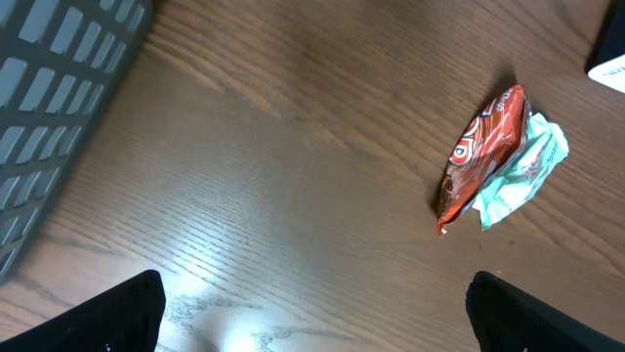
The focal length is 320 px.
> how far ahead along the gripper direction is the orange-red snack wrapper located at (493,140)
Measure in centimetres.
Approximately 22.5 cm.
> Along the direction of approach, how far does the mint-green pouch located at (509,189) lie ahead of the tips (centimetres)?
Around 19.5 cm to go.
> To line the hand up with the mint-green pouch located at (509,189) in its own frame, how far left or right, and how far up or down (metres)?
The gripper should go 0.186 m right and 0.071 m down.
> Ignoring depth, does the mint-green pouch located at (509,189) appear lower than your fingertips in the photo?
No.
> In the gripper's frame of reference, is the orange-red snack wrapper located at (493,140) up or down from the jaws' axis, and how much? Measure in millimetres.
Move 32 mm down.
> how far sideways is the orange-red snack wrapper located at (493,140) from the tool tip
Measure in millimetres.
Maybe 177 mm right.
